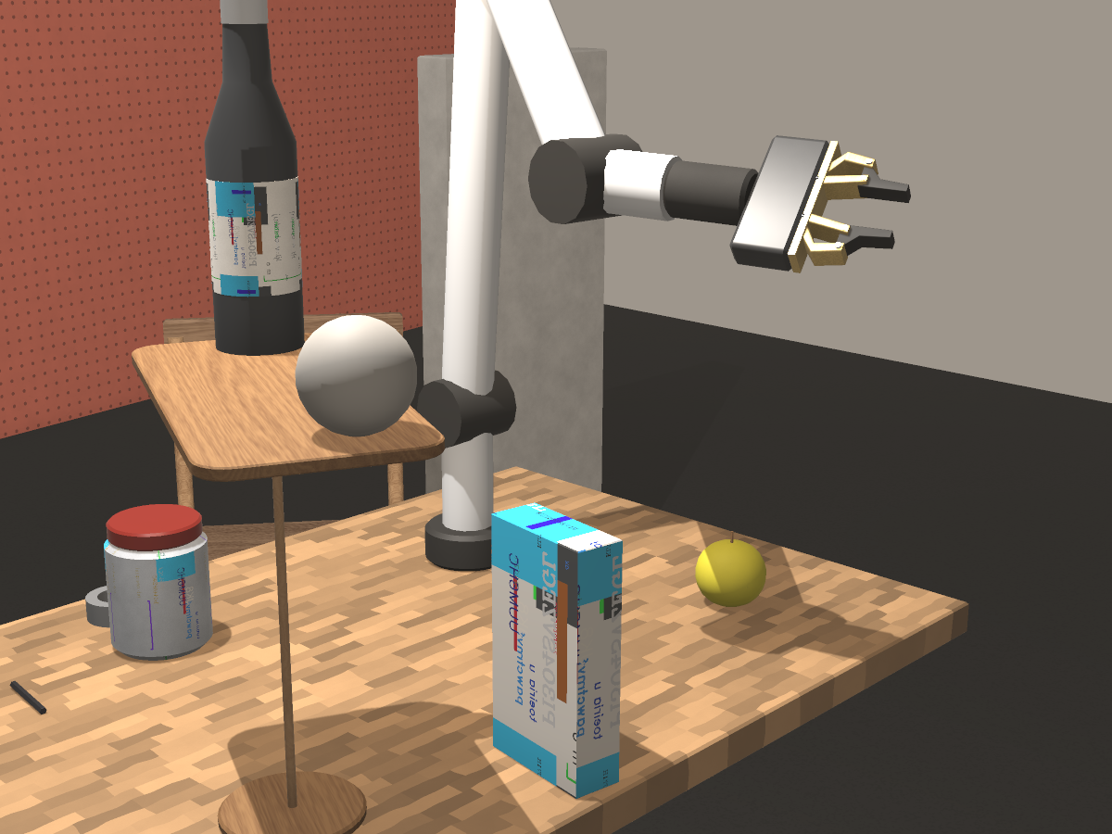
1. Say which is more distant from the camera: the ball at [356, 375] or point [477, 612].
point [477, 612]
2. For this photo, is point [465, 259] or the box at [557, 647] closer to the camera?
the box at [557, 647]
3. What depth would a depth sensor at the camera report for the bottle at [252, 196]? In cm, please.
103.0 cm
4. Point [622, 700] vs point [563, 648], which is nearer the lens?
point [563, 648]
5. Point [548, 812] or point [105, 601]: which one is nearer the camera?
point [548, 812]
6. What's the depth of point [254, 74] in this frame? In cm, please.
102.4 cm
